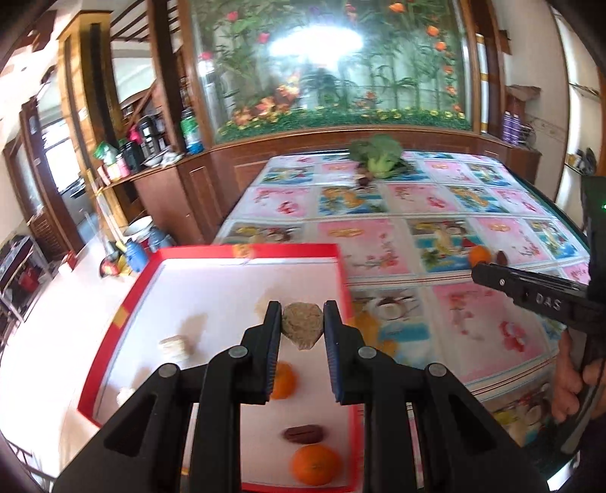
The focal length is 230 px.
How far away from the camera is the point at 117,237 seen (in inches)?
62.69

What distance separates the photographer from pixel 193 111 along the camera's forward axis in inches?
45.91

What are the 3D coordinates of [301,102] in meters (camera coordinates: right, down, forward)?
(0.006, -0.880, 1.194)

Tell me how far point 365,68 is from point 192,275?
4.735ft

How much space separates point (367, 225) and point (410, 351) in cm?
21.8

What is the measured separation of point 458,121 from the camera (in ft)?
3.61

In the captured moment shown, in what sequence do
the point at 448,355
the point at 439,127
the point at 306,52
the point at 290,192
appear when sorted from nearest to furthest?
the point at 448,355
the point at 290,192
the point at 306,52
the point at 439,127

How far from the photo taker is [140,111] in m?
1.32

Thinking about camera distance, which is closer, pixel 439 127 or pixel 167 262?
pixel 167 262

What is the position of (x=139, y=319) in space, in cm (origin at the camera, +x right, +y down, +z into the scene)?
(-20.0, 8.6, 23.2)

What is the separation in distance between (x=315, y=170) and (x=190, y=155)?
1.08 m

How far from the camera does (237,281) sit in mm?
279

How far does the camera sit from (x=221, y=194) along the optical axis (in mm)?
1510

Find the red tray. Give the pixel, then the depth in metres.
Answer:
(250,251), 0.297 metres

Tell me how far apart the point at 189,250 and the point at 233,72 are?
1.35m

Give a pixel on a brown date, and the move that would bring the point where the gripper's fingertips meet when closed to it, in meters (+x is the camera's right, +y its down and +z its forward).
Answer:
(303, 433), offset (0.003, 0.097, -0.001)

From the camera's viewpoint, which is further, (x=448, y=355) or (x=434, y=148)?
(x=434, y=148)

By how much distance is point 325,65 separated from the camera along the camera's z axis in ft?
3.44

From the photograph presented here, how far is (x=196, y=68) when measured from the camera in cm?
102.3
